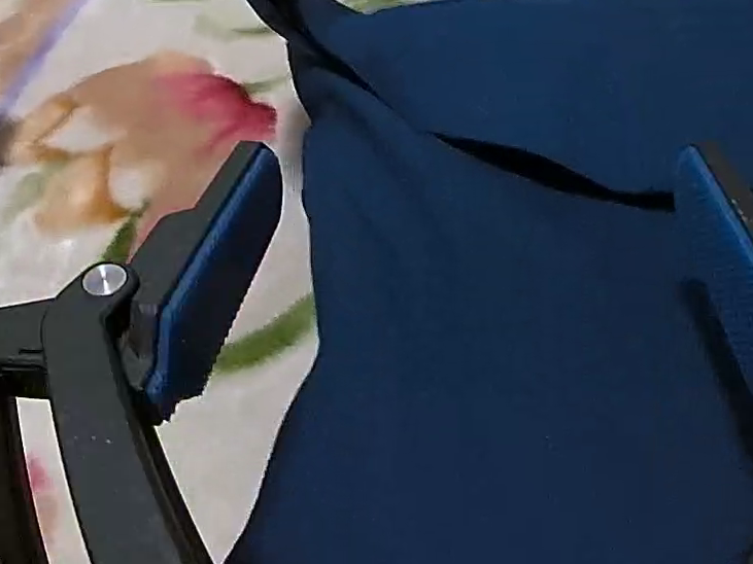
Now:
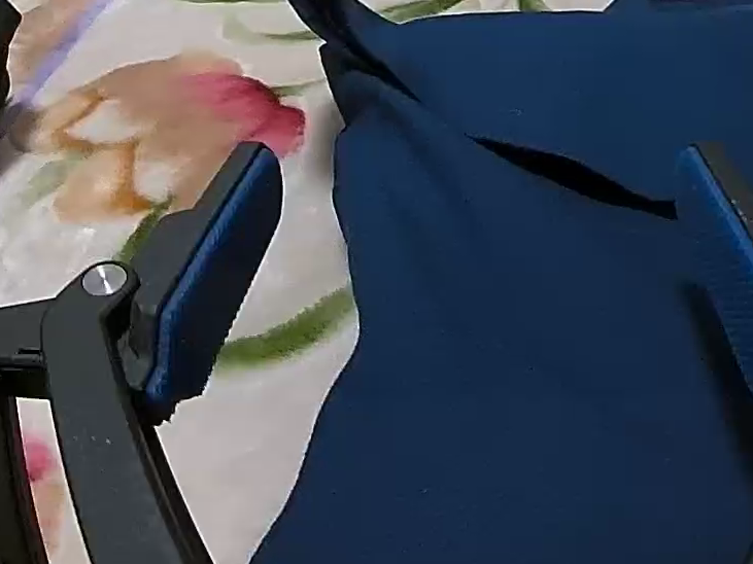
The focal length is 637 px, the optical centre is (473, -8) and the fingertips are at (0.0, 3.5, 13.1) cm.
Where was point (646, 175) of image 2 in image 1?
[619, 168]
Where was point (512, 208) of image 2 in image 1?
[482, 201]
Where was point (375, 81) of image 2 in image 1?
[335, 78]
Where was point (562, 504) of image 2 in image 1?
[539, 507]
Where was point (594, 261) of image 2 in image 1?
[567, 254]
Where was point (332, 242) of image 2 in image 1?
[303, 245]
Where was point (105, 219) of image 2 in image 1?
[84, 230]
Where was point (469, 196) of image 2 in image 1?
[433, 194]
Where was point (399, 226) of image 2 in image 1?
[363, 228]
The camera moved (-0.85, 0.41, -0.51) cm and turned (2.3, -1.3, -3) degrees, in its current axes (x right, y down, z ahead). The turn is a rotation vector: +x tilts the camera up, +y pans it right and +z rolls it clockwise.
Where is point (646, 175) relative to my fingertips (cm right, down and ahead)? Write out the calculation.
Same point in image 1: (619, 168)
Lens distortion: too large to triangulate
Estimated depth ~ 20.0 cm
Right of the camera ~ 5.8 cm
Down from the camera ~ 6.1 cm
From the fingertips = (right, down, depth) - fingertips = (5.8, 6.1, 20.0) - (0.0, 3.5, 13.1) = (5.8, 2.6, 6.9) cm
Would closing now pinch that exact spot? no
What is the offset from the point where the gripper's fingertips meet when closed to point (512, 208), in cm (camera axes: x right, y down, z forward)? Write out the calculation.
Same point in image 1: (482, 201)
Lens distortion: too large to triangulate
Estimated depth ~ 19.6 cm
Right of the camera ~ 1.3 cm
Down from the camera ~ 6.9 cm
From the fingertips = (right, down, depth) - fingertips = (1.3, 6.9, 19.6) - (0.0, 3.5, 13.1) = (1.3, 3.4, 6.5) cm
Would closing now pinch that exact spot? no
